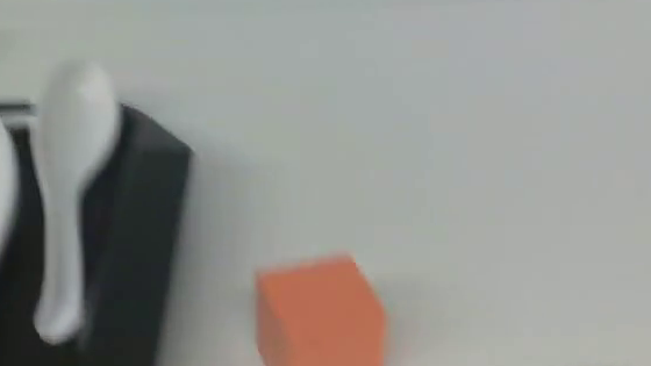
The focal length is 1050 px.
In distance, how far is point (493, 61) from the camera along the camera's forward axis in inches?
21.28

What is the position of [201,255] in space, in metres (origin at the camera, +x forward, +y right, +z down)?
(0.408, -0.048, 0.028)

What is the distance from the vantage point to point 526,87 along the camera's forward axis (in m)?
0.52

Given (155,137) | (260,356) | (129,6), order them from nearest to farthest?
(260,356) → (155,137) → (129,6)

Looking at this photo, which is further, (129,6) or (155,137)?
(129,6)

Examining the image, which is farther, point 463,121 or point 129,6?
point 129,6

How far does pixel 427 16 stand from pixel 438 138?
5.03 inches

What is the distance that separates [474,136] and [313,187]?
0.08m

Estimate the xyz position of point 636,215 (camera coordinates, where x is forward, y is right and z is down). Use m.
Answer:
(0.430, 0.121, 0.013)

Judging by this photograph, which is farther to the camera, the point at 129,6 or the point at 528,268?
the point at 129,6

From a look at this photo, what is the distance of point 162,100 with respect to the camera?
51.3cm

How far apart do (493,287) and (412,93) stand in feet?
0.48

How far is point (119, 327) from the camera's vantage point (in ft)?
1.11

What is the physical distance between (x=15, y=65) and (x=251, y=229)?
200 millimetres

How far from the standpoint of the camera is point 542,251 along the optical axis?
0.41 m

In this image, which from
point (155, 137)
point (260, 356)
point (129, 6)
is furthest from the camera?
point (129, 6)

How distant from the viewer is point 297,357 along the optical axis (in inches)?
12.66

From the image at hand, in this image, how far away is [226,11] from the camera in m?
0.60

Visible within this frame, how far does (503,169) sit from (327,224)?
8.5 cm

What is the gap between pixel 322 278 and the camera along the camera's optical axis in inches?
13.14

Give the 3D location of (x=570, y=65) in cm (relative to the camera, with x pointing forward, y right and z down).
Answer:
(53.7, 11.9, -5.8)

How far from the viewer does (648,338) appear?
37.0cm

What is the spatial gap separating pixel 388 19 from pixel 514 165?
0.15 meters
